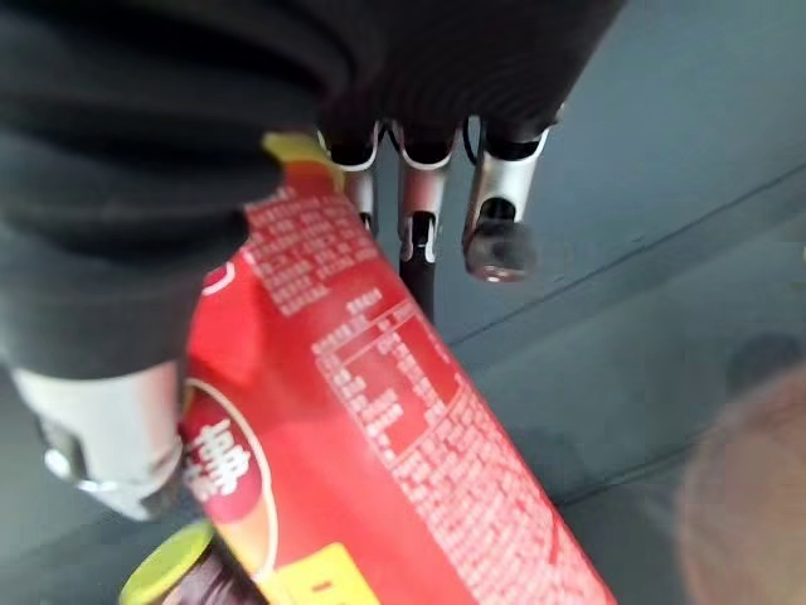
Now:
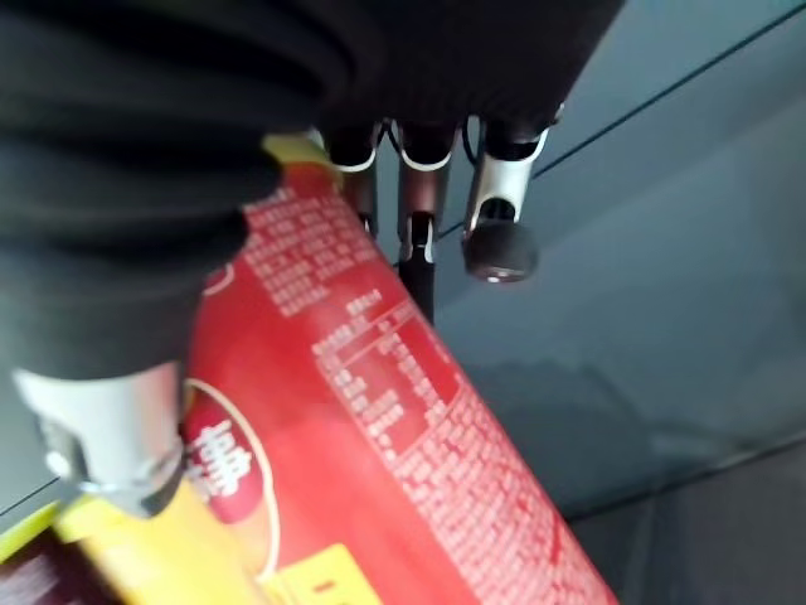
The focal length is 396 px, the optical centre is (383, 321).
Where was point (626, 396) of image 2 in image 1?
hidden
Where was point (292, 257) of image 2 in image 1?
moved
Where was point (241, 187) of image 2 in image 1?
on the gripper
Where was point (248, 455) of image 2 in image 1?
moved
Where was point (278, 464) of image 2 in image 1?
moved
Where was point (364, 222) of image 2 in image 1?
on the gripper
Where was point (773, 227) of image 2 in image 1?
[575, 386]
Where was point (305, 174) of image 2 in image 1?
on the gripper
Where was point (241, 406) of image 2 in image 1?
moved
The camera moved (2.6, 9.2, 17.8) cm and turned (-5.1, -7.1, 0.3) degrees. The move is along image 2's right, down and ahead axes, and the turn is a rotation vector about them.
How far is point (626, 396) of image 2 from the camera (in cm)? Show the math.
Match in image 1: hidden, so can't triangulate
Depth by eye ≈ 33.2 cm
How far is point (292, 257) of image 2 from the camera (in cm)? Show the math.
Match in image 1: it moved, so can't triangulate
Depth by eye ≈ 8.6 cm
